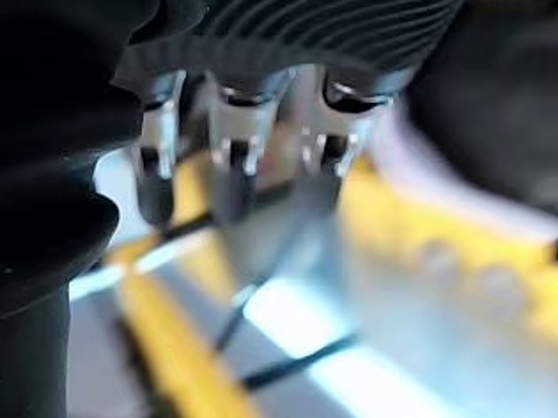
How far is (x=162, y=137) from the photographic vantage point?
16.5 cm

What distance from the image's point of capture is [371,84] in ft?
0.44

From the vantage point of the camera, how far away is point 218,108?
16.4 cm

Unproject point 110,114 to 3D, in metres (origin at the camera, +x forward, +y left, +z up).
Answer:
(0.066, 0.021, 0.012)

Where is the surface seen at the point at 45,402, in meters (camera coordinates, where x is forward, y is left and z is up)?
(0.065, 0.031, -0.026)

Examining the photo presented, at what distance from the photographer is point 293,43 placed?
0.10 meters

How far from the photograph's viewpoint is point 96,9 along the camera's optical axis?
59 millimetres

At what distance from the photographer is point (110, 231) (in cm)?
7.0

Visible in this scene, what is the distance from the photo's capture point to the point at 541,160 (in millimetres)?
328

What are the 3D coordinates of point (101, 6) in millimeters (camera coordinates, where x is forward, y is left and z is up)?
(59, 19, 22)

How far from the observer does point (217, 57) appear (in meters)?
0.10

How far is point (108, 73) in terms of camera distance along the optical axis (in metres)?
0.07
